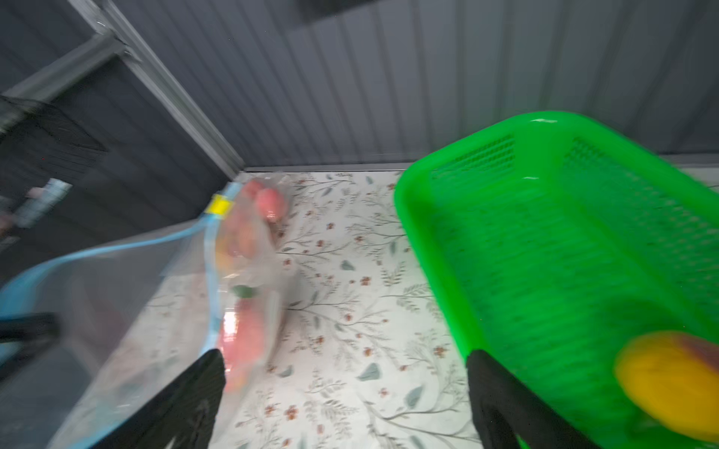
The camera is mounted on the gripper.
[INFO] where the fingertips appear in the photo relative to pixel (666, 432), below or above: above
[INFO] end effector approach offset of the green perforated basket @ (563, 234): 240 millimeters
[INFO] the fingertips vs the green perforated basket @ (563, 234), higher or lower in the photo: lower
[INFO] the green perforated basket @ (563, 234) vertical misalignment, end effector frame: down 82 millimeters
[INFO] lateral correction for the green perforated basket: right
